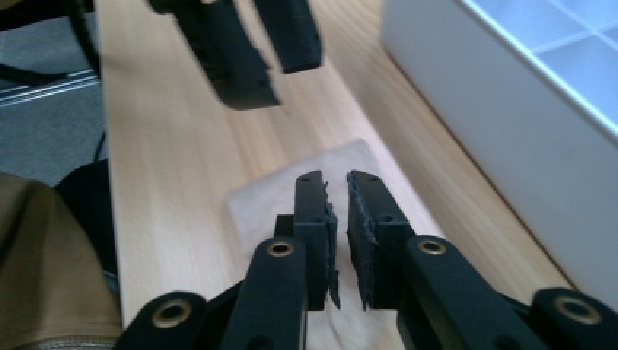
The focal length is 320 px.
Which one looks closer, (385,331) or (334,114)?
(385,331)

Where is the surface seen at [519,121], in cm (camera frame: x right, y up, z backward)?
(10.3, 2.6, -15.3)

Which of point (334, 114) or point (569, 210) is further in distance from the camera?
point (334, 114)

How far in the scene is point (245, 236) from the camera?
18.1 cm

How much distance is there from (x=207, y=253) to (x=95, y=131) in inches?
43.66

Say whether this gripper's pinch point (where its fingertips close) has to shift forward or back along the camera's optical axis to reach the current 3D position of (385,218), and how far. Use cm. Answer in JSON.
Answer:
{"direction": "back", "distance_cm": 4.1}

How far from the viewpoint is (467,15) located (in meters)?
0.158

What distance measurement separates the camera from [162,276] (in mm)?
171

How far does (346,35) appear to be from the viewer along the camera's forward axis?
0.883ft

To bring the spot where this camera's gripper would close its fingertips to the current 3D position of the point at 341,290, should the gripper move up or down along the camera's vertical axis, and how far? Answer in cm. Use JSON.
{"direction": "down", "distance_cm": 5.4}

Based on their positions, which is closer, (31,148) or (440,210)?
(440,210)

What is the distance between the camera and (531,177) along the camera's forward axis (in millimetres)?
159

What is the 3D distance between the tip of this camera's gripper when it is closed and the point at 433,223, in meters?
0.098

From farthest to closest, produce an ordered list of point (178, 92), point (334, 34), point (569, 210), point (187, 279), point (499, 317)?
point (334, 34)
point (178, 92)
point (187, 279)
point (569, 210)
point (499, 317)

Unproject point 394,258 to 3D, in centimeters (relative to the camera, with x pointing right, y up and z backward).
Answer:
(1.9, -1.9, -7.1)

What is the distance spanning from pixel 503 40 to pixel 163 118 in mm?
212

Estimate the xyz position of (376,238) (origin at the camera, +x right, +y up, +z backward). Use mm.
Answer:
(15, -14, -70)

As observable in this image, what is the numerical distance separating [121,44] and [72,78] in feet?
3.807

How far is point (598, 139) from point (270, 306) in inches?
5.56

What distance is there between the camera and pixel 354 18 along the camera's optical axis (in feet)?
0.922

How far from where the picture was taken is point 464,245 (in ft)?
0.578

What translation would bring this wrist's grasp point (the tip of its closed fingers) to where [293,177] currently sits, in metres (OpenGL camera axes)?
(-0.018, 0.005, -0.088)

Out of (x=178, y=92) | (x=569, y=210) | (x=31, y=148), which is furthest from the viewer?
(x=31, y=148)

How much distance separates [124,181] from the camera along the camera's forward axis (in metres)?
0.202

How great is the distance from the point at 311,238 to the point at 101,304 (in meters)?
0.185

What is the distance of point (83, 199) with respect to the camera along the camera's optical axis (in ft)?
0.843

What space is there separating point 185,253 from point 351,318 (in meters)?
0.097
